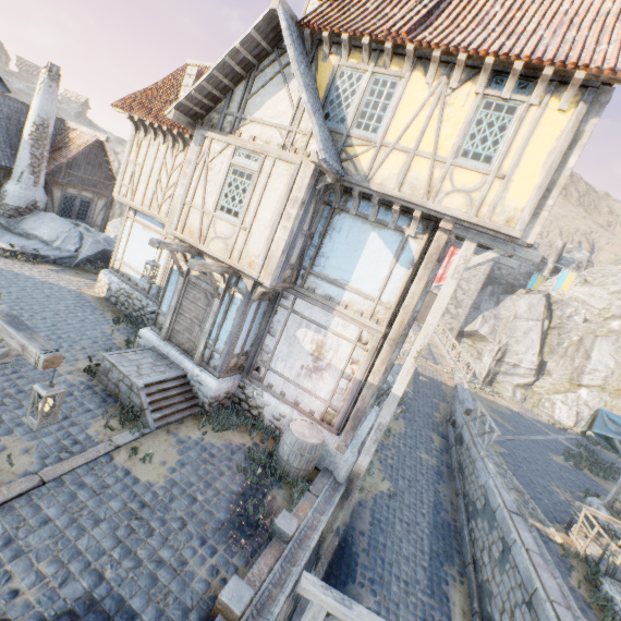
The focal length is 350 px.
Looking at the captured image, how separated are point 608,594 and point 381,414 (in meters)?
7.00

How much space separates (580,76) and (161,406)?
10813mm

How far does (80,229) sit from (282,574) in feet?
57.7

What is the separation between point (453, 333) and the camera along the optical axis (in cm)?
4127

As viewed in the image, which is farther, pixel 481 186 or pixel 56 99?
pixel 56 99

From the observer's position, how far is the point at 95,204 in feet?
64.5

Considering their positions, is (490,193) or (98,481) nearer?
(98,481)

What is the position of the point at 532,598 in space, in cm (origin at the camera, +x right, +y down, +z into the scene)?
(511, 665, 858)

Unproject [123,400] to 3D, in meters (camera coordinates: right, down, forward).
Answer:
(-4.61, 2.20, 8.50)

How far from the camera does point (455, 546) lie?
12.3m

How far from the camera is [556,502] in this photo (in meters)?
13.0

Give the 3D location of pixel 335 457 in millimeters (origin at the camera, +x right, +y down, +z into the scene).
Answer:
(606, 3739, 9143)

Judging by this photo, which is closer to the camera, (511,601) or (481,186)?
(481,186)

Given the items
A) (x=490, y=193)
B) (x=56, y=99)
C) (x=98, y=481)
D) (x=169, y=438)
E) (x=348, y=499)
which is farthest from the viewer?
(x=56, y=99)

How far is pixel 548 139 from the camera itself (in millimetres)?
6669

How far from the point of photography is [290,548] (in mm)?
6683

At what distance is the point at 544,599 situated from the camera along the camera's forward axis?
8261 millimetres

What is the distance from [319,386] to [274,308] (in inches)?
96.0

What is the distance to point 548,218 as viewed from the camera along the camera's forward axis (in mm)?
71724

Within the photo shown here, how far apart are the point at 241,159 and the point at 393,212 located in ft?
13.4

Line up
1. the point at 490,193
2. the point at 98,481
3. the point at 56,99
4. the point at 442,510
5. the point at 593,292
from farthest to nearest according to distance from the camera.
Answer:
the point at 593,292
the point at 56,99
the point at 442,510
the point at 490,193
the point at 98,481

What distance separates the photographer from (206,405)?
935 cm

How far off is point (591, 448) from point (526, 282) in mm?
25521
